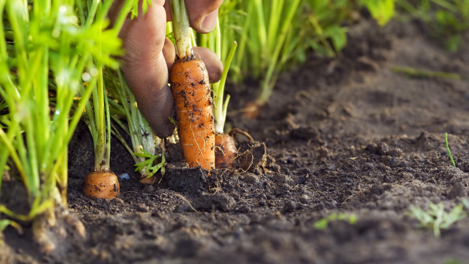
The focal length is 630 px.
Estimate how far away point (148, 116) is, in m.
0.640
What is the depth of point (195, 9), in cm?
61.4
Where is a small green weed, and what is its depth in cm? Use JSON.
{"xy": [333, 218], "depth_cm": 49.3}
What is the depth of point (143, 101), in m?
0.627
